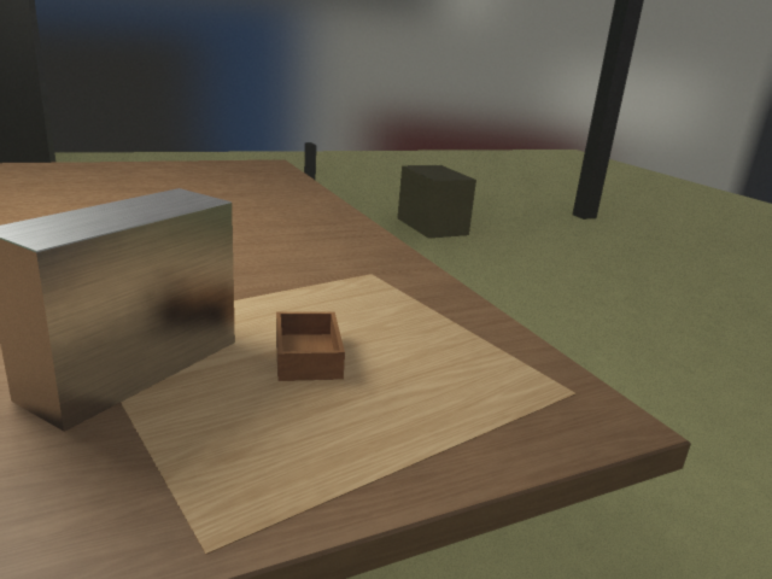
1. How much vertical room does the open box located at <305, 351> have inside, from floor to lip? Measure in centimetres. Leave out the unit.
2.3
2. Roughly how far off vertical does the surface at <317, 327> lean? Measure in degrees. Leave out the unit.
1
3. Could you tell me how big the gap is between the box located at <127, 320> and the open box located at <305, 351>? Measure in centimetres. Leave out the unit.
3.9
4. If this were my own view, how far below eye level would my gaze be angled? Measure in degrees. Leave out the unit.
23
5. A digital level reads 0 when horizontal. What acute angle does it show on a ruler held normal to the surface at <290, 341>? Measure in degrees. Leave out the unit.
90
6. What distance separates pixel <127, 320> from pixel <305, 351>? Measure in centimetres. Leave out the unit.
14.3
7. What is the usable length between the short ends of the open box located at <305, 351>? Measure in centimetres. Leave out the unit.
7.5
